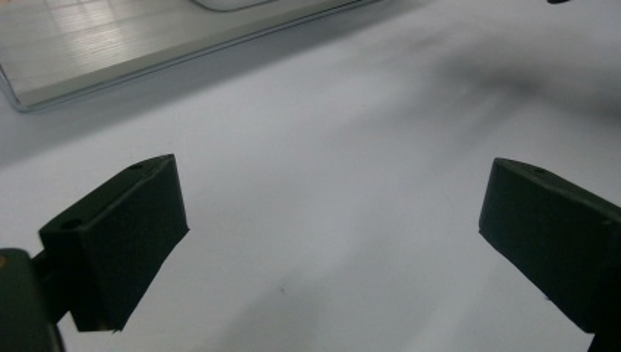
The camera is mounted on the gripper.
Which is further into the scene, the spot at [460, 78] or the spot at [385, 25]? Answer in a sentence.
Of the spot at [460, 78] and the spot at [385, 25], the one farther from the camera is the spot at [385, 25].

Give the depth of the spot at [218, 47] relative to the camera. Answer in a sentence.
The spot at [218, 47] lies at roughly 0.271 m from the camera.

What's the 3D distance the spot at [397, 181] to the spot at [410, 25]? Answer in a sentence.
The direct distance between the spot at [397, 181] and the spot at [410, 25] works out to 0.221 m.

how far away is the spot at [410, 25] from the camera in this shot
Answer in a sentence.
The spot at [410, 25] has a depth from the camera of 0.332 m.

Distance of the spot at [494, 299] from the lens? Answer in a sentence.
In camera coordinates, the spot at [494, 299] has a depth of 0.145 m.

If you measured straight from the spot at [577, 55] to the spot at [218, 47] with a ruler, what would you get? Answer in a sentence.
The estimated distance from the spot at [218, 47] to the spot at [577, 55] is 0.346 m.

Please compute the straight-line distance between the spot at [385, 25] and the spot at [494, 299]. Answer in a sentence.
The actual distance between the spot at [385, 25] and the spot at [494, 299] is close to 0.281 m.

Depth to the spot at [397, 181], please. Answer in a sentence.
The camera is separated from the spot at [397, 181] by 0.189 m.

